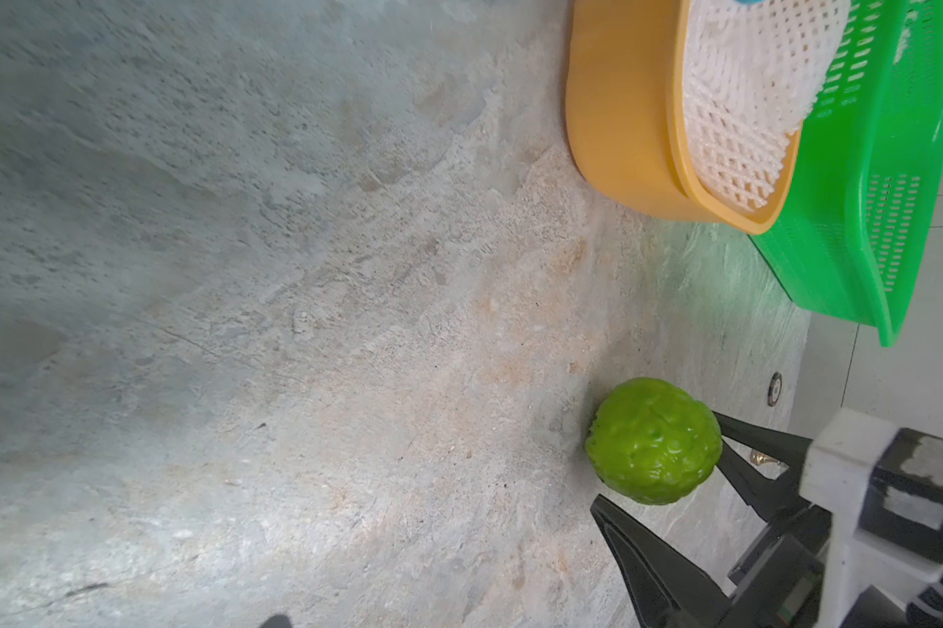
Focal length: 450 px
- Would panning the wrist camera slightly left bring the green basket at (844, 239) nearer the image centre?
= no
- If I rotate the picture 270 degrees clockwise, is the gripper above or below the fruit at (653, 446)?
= below
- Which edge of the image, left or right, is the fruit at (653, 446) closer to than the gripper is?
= right
